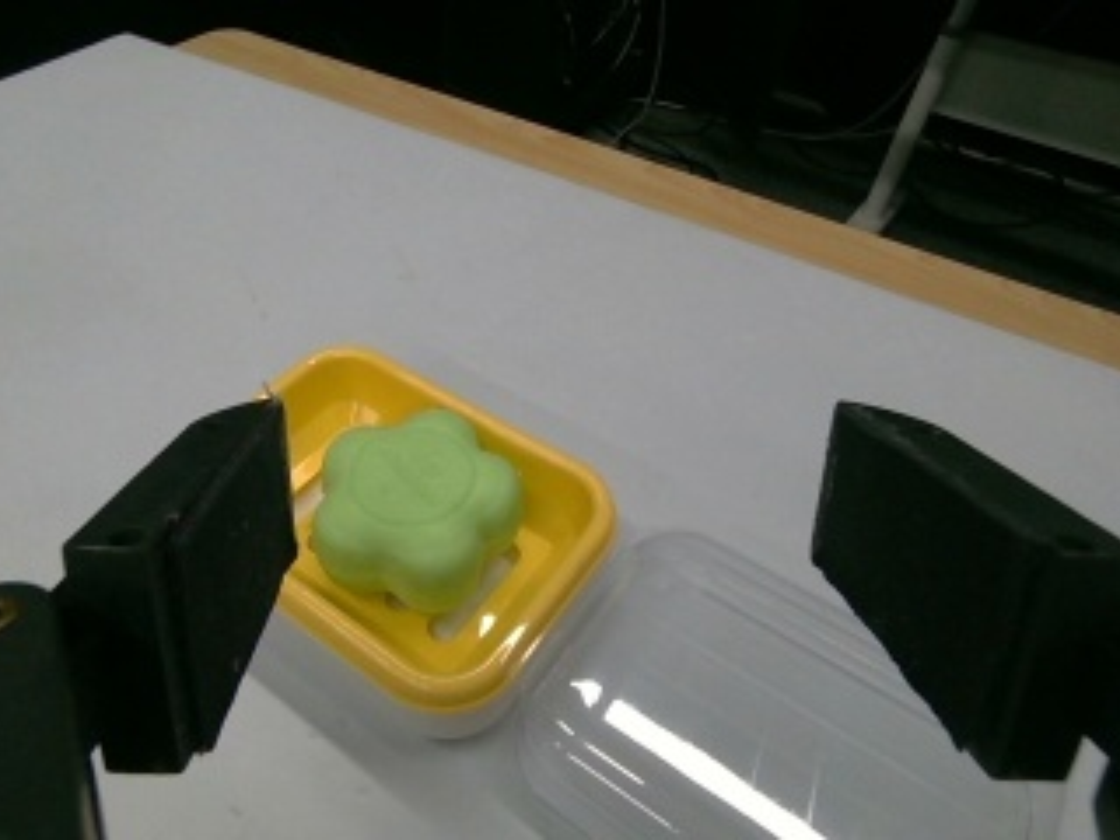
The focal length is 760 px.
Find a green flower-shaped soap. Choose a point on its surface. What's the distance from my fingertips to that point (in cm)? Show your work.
Where the fingertips would meet: pixel (548, 464), depth: about 11.2 cm
Green flower-shaped soap: pixel (418, 509), depth: about 22.1 cm
Ahead = object depth - fingertip depth = 22.1 - 11.2 = 10.9 cm
Right of the fingertips: about -2.9 cm
Down from the fingertips: about 2.0 cm
Straight-line distance = sqrt(ahead^2 + right^2 + down^2) = sqrt(10.9^2 + (-2.9)^2 + 2.0^2) = 11.5 cm
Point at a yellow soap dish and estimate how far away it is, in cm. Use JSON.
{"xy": [572, 579], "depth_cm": 21.9}
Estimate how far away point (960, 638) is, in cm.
7.4
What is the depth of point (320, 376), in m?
0.279
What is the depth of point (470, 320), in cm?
35.0
